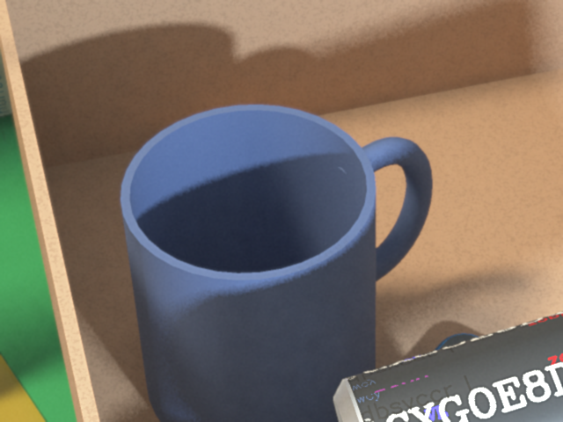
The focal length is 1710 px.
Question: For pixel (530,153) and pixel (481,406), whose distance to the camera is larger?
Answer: pixel (530,153)

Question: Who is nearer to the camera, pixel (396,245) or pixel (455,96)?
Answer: pixel (396,245)

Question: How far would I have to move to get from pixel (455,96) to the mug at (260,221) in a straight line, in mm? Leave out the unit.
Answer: 146

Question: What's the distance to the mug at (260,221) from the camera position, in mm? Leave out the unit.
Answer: 629

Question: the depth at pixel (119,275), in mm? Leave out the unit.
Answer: 667

